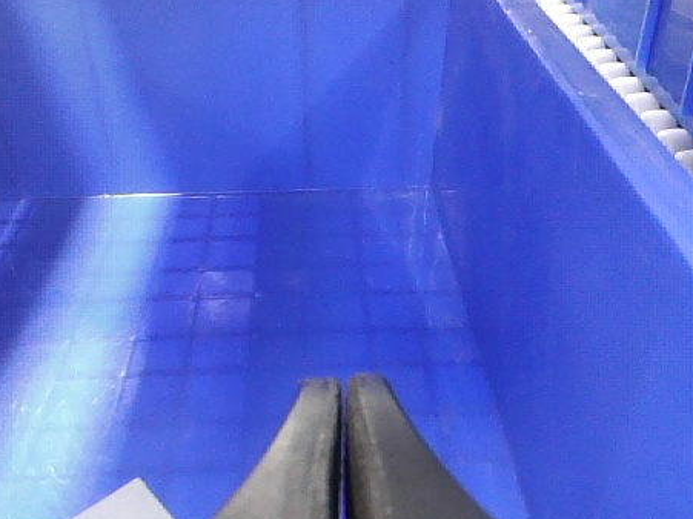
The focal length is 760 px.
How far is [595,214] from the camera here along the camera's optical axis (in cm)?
24.9

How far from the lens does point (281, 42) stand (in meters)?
0.484

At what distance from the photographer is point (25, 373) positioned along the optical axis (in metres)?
0.396

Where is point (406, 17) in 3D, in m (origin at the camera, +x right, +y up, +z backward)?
(0.038, 0.152, -0.478)

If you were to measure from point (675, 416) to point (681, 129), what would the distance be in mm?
454

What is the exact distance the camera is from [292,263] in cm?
47.6

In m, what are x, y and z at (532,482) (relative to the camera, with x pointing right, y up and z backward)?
(0.076, -0.092, -0.317)

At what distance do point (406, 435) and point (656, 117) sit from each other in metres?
0.585

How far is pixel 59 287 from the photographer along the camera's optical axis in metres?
0.457

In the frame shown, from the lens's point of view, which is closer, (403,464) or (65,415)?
(403,464)

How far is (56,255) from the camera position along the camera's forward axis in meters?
0.484

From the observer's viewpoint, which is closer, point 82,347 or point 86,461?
point 86,461

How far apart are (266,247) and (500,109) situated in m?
0.188

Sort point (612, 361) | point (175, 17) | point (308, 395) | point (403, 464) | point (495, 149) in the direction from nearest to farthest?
point (403, 464), point (308, 395), point (612, 361), point (495, 149), point (175, 17)

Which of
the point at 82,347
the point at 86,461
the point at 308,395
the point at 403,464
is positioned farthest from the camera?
the point at 82,347

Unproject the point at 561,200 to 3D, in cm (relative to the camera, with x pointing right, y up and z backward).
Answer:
(7.9, 2.2, -28.0)

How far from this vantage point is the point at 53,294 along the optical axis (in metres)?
0.451

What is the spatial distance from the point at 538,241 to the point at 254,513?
0.245 meters

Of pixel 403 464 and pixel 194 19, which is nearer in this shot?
pixel 403 464

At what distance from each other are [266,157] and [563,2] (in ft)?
1.771

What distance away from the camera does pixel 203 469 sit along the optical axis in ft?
1.126

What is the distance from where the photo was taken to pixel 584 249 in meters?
0.259

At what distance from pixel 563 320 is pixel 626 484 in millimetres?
67
